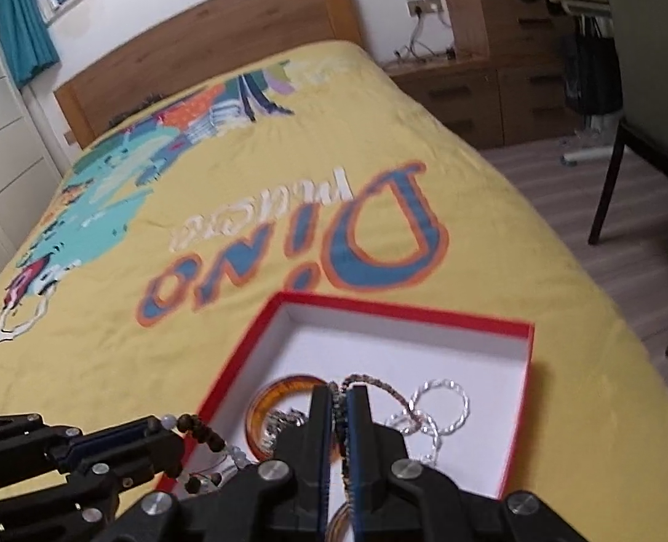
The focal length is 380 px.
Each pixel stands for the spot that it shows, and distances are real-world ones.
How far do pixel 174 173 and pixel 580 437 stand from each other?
90.9cm

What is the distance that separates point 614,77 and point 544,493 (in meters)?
1.616

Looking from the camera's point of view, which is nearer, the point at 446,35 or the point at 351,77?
the point at 351,77

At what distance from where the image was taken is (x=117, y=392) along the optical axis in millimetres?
326

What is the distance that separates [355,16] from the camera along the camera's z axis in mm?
1460

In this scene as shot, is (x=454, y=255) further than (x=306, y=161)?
No

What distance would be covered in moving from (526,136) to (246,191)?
56.44 inches

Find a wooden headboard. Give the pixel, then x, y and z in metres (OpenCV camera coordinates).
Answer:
[222, 43], at (-0.517, -1.070, 1.482)

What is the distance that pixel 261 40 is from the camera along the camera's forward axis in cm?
149.4

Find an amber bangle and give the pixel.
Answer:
(262, 400)

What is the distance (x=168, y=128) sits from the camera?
1.269 metres

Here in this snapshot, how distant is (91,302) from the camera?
47.8 cm

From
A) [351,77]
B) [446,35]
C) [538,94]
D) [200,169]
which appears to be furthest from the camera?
[446,35]

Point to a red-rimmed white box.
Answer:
[521,369]

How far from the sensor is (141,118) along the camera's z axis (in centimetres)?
139.2

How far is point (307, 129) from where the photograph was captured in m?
0.778

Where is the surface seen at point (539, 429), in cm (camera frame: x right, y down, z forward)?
(12.9, 9.7, 19.6)

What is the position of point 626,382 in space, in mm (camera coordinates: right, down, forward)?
(204, 74, 196)

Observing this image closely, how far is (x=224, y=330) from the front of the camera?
0.351 metres

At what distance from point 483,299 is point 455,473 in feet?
0.492

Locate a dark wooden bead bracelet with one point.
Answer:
(207,434)
